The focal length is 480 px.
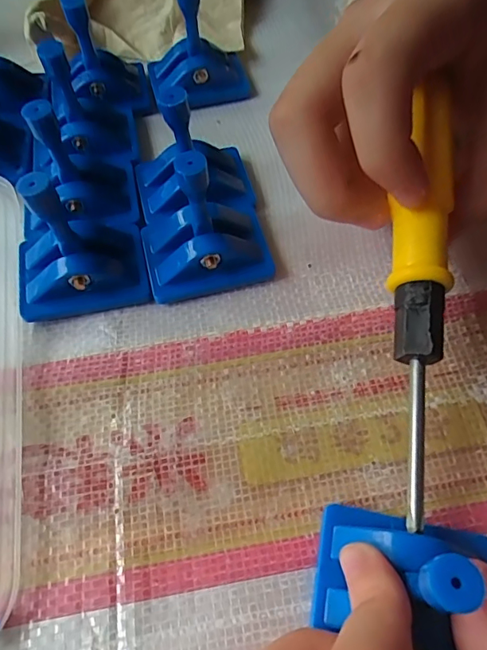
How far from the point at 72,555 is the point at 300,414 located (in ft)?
0.246

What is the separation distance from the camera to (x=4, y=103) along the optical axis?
0.209m

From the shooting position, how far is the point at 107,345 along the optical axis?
0.159 metres

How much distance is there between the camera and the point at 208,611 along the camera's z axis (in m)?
0.121

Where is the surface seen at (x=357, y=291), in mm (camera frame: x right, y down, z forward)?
(41, -12, 171)

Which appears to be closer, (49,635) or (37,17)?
(49,635)

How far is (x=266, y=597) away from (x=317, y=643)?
2.2 cm

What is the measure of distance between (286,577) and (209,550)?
0.84 inches

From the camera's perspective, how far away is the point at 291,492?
136 mm

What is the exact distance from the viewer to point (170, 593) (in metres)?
0.123

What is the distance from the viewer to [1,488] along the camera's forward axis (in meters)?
0.135

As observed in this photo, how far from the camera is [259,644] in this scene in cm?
11.7

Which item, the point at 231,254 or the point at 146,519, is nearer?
the point at 146,519

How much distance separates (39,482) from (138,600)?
43mm

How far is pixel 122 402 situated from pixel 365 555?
8.3 cm

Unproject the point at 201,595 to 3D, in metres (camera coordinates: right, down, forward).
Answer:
(-0.011, 0.070, 0.123)

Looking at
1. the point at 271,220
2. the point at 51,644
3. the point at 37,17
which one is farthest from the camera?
the point at 37,17

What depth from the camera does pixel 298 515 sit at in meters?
0.133

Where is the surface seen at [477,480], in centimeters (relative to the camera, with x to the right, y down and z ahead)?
(6.7, 4.5, 13.8)

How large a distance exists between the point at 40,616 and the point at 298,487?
0.075 metres

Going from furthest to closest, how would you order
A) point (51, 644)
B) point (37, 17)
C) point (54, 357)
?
point (37, 17)
point (54, 357)
point (51, 644)

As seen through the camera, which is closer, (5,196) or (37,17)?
(5,196)

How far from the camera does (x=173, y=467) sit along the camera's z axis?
0.138 meters
